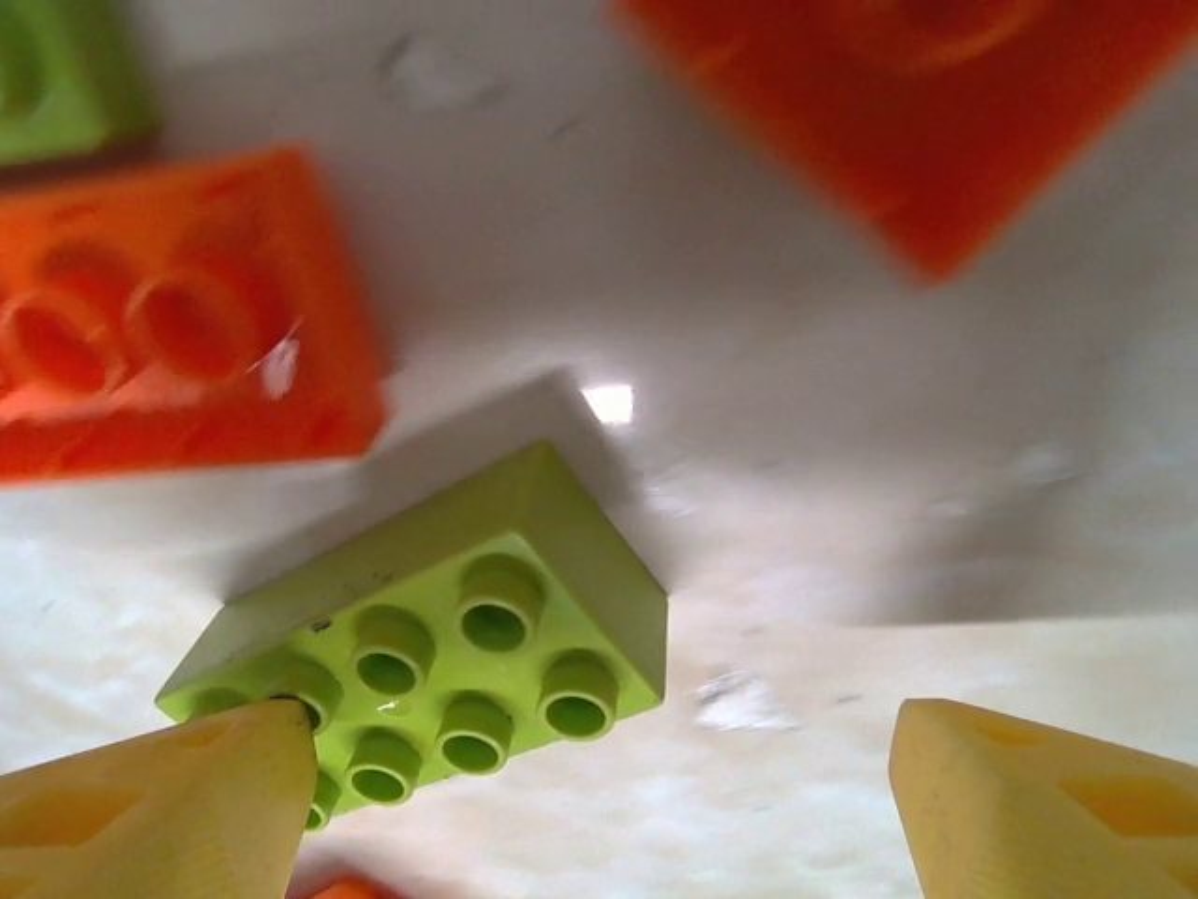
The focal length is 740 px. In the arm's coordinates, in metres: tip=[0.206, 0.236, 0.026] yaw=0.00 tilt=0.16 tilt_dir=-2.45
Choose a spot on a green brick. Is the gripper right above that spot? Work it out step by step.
Green brick: pixel (483, 628)
Where the gripper would land: (604, 735)
Gap right in the image ≈ -0.014 m
Gap up in the image ≈ 0.018 m
Image right, in the arm's axes = (cos(yaw), sin(yaw)) = (cos(0.00), sin(0.00)) = (1.000, 0.000)
Image up, in the arm's axes = (-sin(yaw), cos(yaw)) = (0.000, 1.000)
Move = gap right × image right + gap up × image up = -0.014 × (1.000, 0.000) + 0.018 × (0.000, 1.000) = (-0.014, 0.018) m
Goal = tip + move = (0.206, 0.236) + (-0.014, 0.018) = (0.192, 0.254) m
Length of the move = √((-0.014)² + 0.018²) = 0.023 m
Lined up (within 0.02 m)? 0.023 ≥ 0.02, so no
